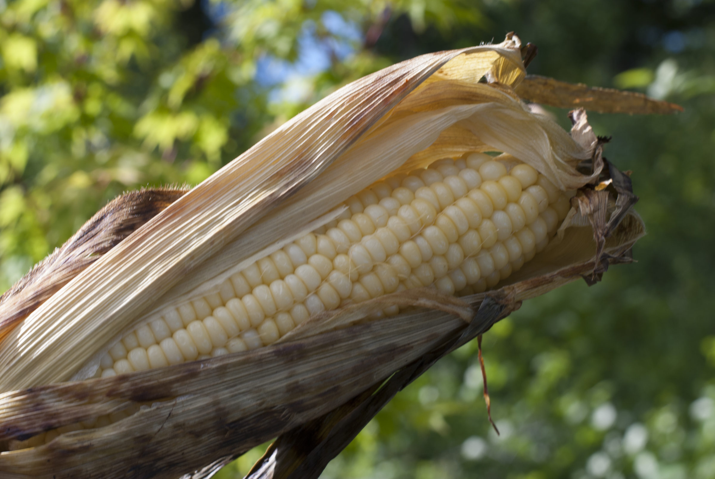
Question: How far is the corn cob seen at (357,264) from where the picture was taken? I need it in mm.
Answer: I'd say 203 mm.

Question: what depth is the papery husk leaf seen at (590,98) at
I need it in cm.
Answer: 23.9 cm or so.

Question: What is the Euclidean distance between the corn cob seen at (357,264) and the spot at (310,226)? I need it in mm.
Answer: roughly 18 mm

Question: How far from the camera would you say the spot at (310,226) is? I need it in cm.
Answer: 20.7 cm or so.

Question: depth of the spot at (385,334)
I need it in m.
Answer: That's 0.198 m.

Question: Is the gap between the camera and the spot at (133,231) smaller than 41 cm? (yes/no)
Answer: yes

